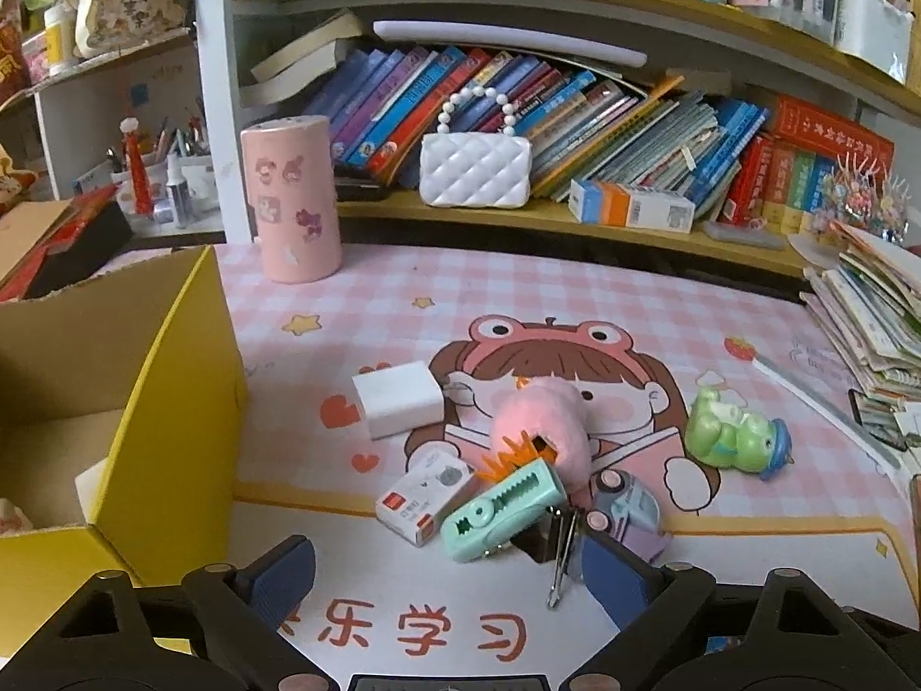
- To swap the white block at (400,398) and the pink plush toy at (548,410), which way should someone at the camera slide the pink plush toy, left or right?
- left
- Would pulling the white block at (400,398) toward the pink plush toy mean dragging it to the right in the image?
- yes
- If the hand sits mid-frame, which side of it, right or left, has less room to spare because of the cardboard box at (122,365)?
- left
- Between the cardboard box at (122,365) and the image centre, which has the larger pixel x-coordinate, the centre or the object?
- the centre
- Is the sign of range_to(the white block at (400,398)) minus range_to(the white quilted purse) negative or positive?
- negative
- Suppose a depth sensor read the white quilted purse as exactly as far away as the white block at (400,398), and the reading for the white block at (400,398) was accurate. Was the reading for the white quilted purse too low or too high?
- too low
